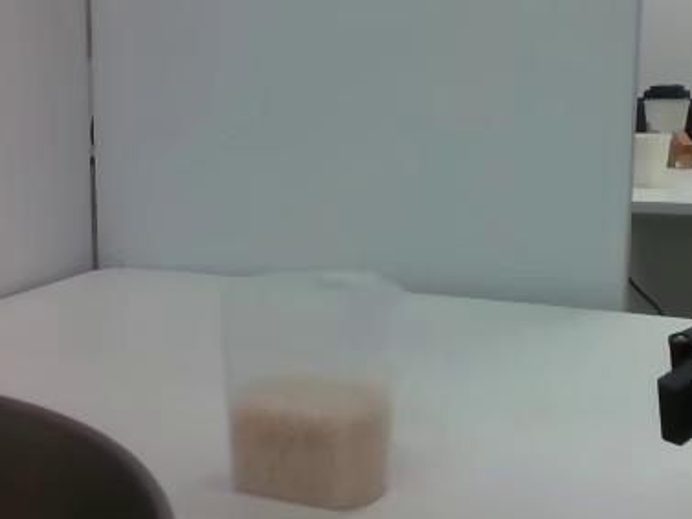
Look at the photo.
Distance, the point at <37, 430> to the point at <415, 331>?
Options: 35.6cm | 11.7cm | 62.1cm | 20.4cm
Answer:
35.6cm
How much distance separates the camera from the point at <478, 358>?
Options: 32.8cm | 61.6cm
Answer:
61.6cm
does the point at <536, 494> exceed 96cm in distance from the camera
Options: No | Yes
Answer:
No
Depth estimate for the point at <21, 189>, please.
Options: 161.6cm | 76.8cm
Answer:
76.8cm
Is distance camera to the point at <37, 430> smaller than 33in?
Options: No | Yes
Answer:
Yes
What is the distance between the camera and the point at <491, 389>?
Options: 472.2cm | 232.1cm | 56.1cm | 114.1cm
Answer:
56.1cm
